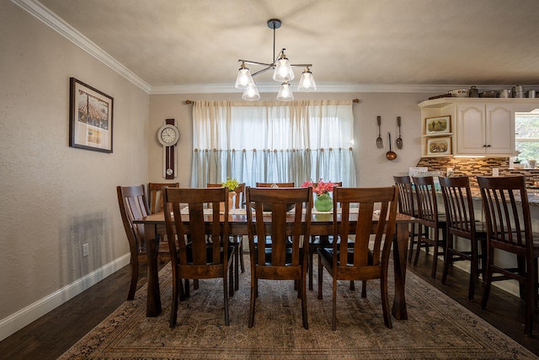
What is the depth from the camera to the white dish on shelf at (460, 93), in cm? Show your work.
Opposite edges: (448, 93), (469, 93)
Physical size parallel to the image plane ~ 30.0 cm
Apparent size = 469 - 448 = 21 px
Focal length ~ 280 px
Depth = focal length * physical size / apparent size = 280 * 30.0 / 21 = 400.0 cm
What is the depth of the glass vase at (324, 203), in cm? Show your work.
Opposite edges: (326, 193), (326, 211)
Physical size parallel to the image plane ~ 16.5 cm
Apparent size = 211 - 193 = 18 px
Depth = focal length * physical size / apparent size = 280 * 16.5 / 18 = 256.7 cm
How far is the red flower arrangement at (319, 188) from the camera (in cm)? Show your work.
Opposite edges: (304, 182), (333, 191)
Physical size parallel to the image plane ~ 26.1 cm
Apparent size = sqrt((333 - 304)**2 + (191 - 182)**2) = 30 px
Depth = focal length * physical size / apparent size = 280 * 26.1 / 30 = 243.6 cm
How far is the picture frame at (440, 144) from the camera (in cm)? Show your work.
Opposite edges: (426, 145), (451, 145)
Physical size parallel to the image plane ~ 37.5 cm
Apparent size = 451 - 426 = 25 px
Depth = focal length * physical size / apparent size = 280 * 37.5 / 25 = 420.0 cm
